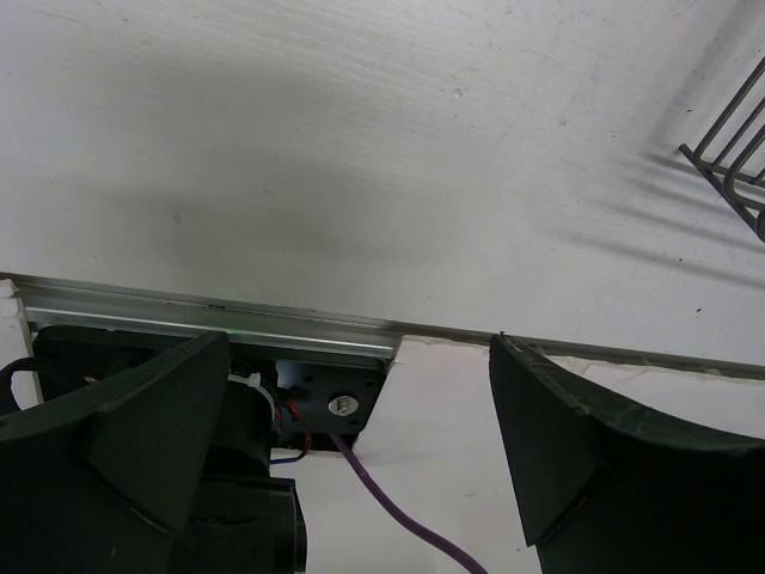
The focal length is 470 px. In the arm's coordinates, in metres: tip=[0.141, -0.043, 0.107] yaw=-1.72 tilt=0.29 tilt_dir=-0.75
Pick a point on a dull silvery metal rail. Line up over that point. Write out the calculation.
Dull silvery metal rail: at (75, 304)
Where the gripper would land: (329, 204)
Offset right in the image ≈ -0.137 m
Offset up in the image ≈ -0.051 m
Image right, in the arm's axes = (cos(yaw), sin(yaw)) = (cos(-1.72), sin(-1.72)) = (-0.149, -0.989)
Image up, in the arm's axes = (-sin(yaw), cos(yaw)) = (0.989, -0.149)
Move = offset right · image right + offset up · image up = -0.137 · (-0.149, -0.989) + (-0.051) · (0.989, -0.149) = (-0.030, 0.143) m
New position = tip + move = (0.141, -0.043) + (-0.030, 0.143) = (0.111, 0.100) m
Distance to move = √((-0.030)² + 0.143²) = 0.146 m
Lined up before moving (within 0.02 m)? 0.146 ≥ 0.02, so no
